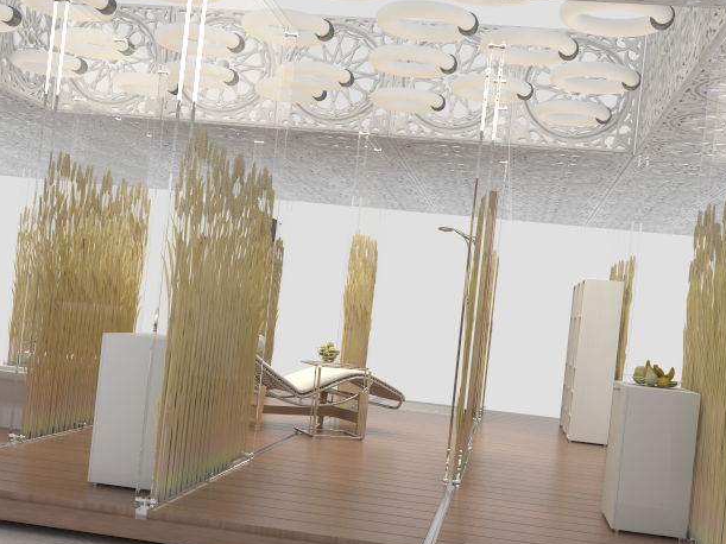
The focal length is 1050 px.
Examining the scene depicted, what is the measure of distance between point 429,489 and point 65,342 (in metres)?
2.43

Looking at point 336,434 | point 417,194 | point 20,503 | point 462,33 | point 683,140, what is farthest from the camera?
point 417,194

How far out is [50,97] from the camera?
6151mm

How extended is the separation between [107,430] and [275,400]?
549 cm

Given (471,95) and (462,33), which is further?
(471,95)

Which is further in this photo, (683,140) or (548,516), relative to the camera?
(683,140)

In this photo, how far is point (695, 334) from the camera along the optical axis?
5578 mm

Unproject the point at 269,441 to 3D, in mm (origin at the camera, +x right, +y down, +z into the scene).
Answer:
(-653, 1178, 7274)

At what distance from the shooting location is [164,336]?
471cm

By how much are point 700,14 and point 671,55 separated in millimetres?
1313

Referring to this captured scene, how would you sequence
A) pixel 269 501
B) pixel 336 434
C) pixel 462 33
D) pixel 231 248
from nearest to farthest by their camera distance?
pixel 269 501, pixel 231 248, pixel 462 33, pixel 336 434

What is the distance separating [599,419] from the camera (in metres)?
9.41

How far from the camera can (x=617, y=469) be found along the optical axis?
5226 millimetres

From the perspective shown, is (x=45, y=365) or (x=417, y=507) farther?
(x=45, y=365)

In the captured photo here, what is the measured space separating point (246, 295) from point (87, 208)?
1471 mm

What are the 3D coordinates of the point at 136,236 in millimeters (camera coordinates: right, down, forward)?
(-1627, -250, 7529)

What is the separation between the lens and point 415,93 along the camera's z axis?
9973 millimetres

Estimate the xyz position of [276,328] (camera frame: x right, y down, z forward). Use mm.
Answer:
(-1018, 663, 12315)

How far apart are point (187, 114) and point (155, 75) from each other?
3045 millimetres

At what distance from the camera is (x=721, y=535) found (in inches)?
174

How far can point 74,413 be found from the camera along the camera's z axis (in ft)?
22.0

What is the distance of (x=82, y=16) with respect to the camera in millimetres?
6320

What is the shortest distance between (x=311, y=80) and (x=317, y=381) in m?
3.40
